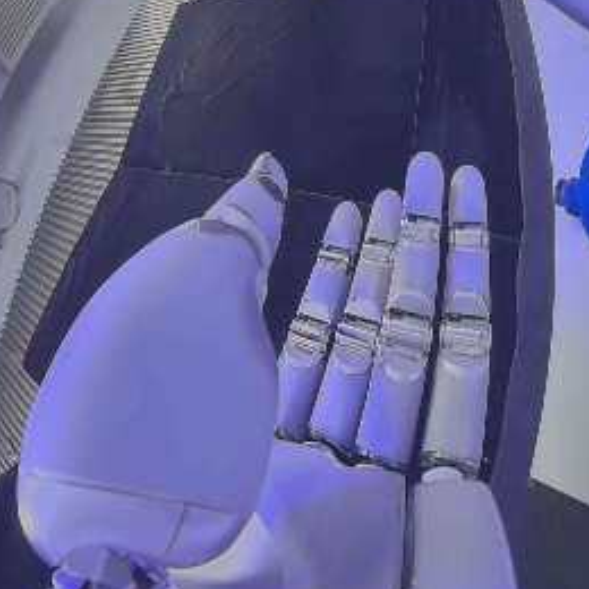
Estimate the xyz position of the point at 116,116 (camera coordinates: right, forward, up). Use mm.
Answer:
(-808, 1162, 658)

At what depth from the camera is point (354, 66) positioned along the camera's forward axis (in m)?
0.804

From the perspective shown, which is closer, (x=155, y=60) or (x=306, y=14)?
(x=306, y=14)

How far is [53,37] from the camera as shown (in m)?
1.240

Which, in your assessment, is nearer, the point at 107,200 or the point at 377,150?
the point at 377,150

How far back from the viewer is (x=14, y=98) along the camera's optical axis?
113.5 centimetres

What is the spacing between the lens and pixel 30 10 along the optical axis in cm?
109.2

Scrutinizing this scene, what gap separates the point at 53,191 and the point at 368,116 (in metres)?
1.449

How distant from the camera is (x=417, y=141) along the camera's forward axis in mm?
707

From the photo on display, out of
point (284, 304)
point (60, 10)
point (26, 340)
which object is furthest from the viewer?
point (60, 10)

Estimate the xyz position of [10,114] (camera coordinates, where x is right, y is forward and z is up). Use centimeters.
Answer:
(-158.8, 112.5, 80.6)

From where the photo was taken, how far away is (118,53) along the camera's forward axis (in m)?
1.323

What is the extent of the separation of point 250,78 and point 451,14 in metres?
0.677

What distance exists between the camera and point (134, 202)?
0.965 meters

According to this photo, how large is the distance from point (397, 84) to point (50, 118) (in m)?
1.724

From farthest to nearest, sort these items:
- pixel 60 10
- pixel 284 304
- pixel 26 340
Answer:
pixel 60 10
pixel 26 340
pixel 284 304

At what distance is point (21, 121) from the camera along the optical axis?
1158 mm

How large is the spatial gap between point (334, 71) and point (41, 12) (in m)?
1.938

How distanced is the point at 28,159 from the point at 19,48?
0.656 meters

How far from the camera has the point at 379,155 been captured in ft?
2.424

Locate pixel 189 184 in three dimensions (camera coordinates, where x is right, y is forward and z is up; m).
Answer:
(-0.333, 0.915, 0.282)

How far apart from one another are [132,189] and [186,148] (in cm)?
25.2

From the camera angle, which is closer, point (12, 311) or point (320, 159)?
point (320, 159)
